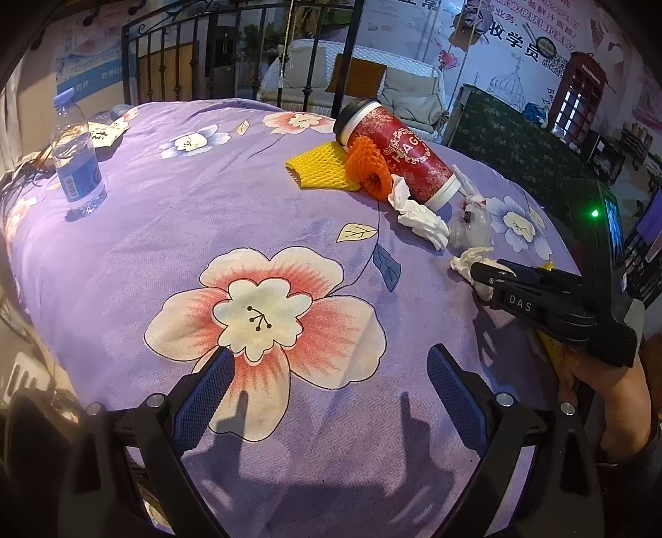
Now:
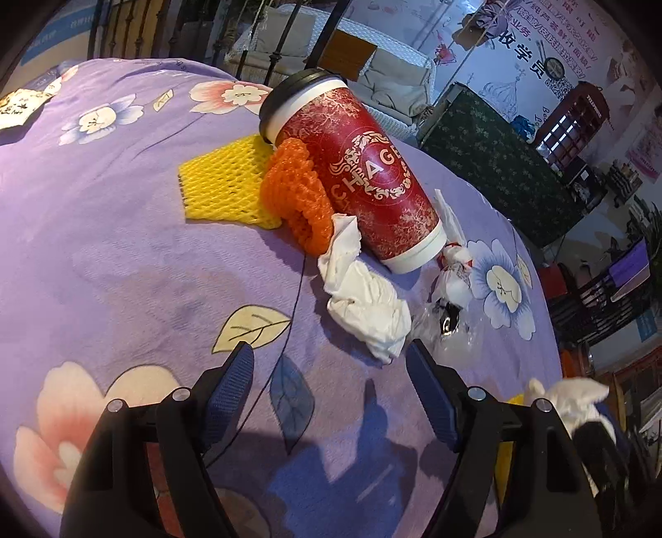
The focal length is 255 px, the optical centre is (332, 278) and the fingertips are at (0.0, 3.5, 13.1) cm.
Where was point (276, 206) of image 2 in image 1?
[358, 172]
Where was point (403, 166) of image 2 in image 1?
[424, 145]
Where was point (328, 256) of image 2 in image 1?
[393, 194]
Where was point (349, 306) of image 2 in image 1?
[411, 212]
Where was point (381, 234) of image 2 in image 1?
[420, 185]
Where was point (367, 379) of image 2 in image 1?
[430, 258]
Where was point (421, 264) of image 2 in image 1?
[447, 200]
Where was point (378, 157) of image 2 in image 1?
[408, 141]
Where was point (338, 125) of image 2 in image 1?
[383, 127]
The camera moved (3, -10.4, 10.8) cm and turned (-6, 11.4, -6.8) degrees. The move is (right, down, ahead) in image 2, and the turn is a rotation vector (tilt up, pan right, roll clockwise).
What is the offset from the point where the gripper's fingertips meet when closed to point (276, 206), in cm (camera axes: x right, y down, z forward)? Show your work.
Same point in image 1: (358, 172)
Lens distortion: too large to triangulate
Depth by eye ≈ 16.3 cm
Right of the camera ≈ -3.7 cm
Down from the camera ≈ -4.8 cm
From the fingertips = (right, down, depth) - fingertips = (-3.7, -4.8, 16.3) - (0.0, 3.5, 13.1) = (-3.7, -8.3, 3.2) cm
Would the fingertips close on that exact spot? no
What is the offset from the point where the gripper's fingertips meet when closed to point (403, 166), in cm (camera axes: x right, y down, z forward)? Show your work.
Same point in image 1: (424, 145)
Lens distortion: too large to triangulate
Depth by eye ≈ 17.5 cm
Right of the camera ≈ 5.4 cm
Down from the camera ≈ -8.5 cm
From the fingertips = (right, down, depth) - fingertips = (5.4, -8.5, 17.5) - (0.0, 3.5, 13.1) = (5.4, -12.0, 4.4) cm
Would the fingertips close on that exact spot? no
